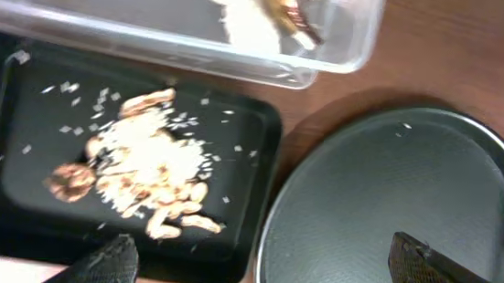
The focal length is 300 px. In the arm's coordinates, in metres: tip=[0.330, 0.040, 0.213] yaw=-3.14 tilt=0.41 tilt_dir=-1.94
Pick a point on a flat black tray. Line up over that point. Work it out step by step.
Flat black tray: pixel (246, 245)
Spot straight below the gripper: (232, 160)
Offset right in the picture ~ 0.014 m
Offset up in the picture ~ -0.085 m
Picture right, in the arm's axes = (cos(yaw), sin(yaw)) = (cos(-3.14), sin(-3.14)) = (-1.000, -0.002)
Picture up, in the arm's axes = (-sin(yaw), cos(yaw)) = (0.002, -1.000)
Move = offset right * picture right + offset up * picture up = 0.014 * (-1.000, -0.002) + (-0.085) * (0.002, -1.000) = (-0.014, 0.085) m
New position = tip + move = (0.330, 0.040) + (-0.014, 0.085) = (0.316, 0.125) m
Distance to move = sqrt((-0.014)**2 + 0.085**2) = 0.086 m
Already lined up (within 0.02 m)? 0.086 >= 0.02, so no
